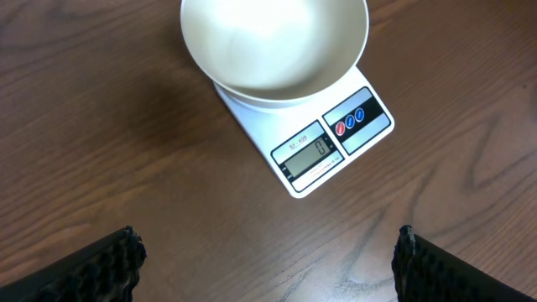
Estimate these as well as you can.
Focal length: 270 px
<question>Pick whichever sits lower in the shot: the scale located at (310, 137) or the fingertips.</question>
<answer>the fingertips</answer>
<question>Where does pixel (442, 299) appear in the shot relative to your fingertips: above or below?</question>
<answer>below</answer>
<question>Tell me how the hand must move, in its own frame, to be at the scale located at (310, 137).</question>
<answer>right by 1.8 in, then down by 1.9 in, then forward by 8.3 in</answer>
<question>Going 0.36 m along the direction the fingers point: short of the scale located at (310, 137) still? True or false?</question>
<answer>false</answer>
